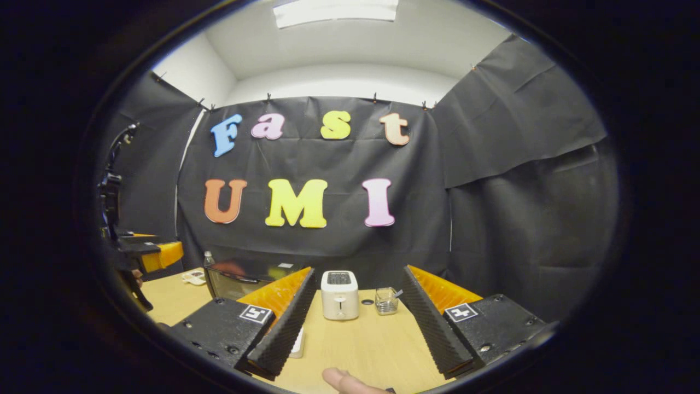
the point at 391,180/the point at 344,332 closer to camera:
the point at 344,332
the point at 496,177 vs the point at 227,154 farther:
the point at 227,154
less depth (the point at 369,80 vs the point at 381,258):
the point at 381,258
